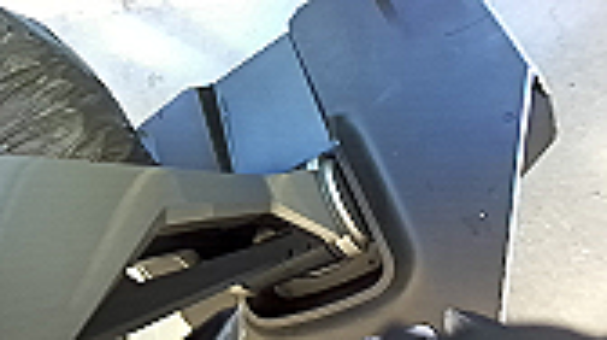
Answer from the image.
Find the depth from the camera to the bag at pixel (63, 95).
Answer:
0.253 meters
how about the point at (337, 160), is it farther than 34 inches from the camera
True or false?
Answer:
false
